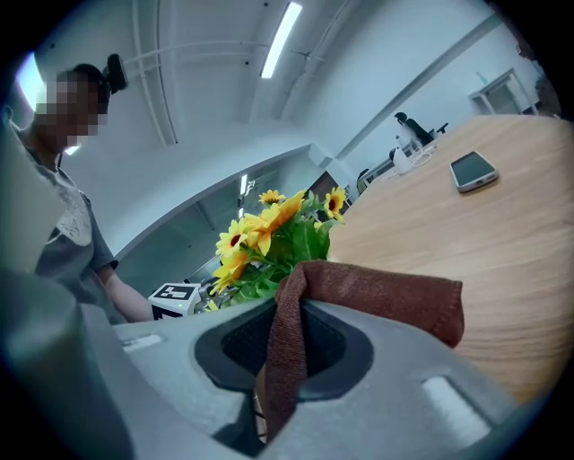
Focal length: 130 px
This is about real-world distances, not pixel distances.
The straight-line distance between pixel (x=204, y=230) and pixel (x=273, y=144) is sixteen feet.
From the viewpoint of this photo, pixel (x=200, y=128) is seven feet away.
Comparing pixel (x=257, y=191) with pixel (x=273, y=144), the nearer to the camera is pixel (x=273, y=144).
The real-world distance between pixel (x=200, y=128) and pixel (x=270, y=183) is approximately twelve feet.
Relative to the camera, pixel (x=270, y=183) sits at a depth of eighteen feet.
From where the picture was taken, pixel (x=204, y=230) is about eighteen feet away.
